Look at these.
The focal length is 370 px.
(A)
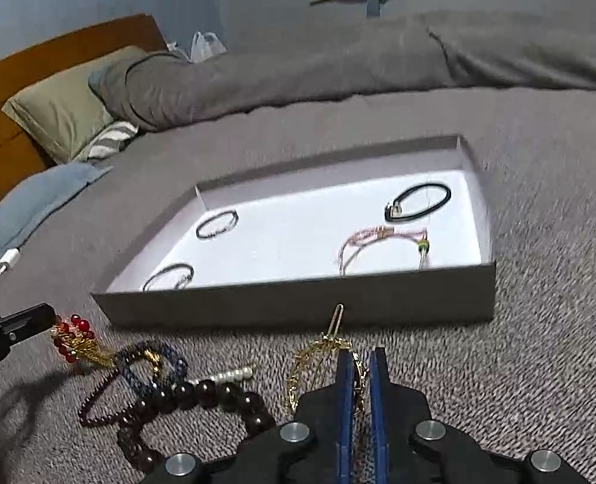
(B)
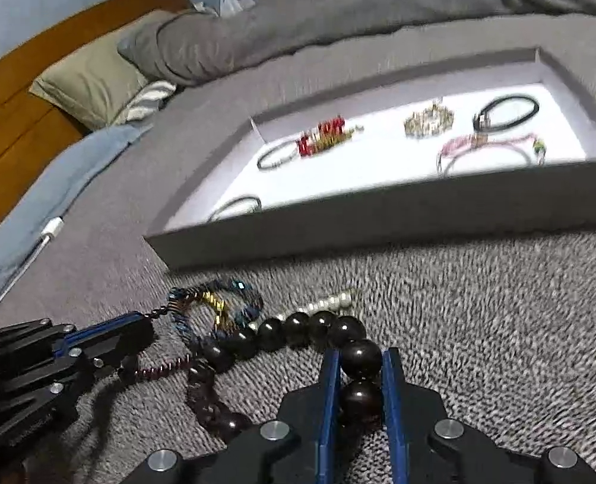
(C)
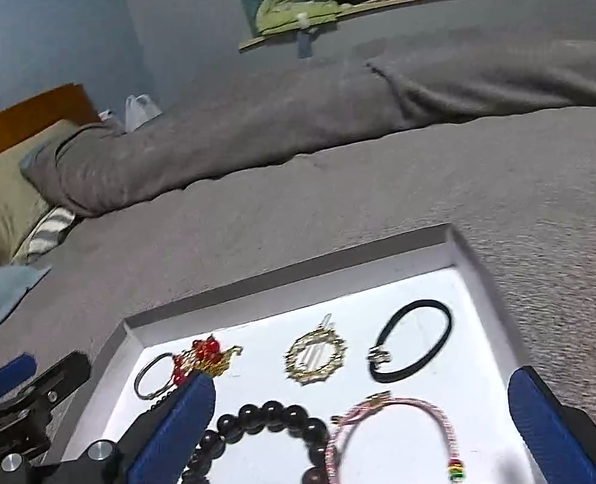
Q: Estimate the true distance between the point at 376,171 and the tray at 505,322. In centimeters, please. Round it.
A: 34 cm.
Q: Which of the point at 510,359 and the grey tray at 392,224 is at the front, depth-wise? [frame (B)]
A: The point at 510,359.
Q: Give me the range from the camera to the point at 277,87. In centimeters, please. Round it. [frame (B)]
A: 57 cm.
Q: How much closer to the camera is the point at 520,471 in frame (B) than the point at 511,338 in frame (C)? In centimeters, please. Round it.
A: 8 cm.
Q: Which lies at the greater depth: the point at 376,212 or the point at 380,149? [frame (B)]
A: The point at 380,149.
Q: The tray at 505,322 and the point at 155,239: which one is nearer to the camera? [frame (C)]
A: The tray at 505,322.
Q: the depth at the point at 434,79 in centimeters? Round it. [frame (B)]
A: 28 cm.
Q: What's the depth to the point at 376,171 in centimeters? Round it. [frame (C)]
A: 46 cm.
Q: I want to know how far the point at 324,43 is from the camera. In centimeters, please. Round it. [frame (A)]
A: 104 cm.
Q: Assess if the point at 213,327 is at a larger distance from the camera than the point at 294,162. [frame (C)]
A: No.
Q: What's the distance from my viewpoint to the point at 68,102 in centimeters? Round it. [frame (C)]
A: 141 cm.
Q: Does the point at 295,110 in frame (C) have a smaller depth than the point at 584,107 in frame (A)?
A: No.
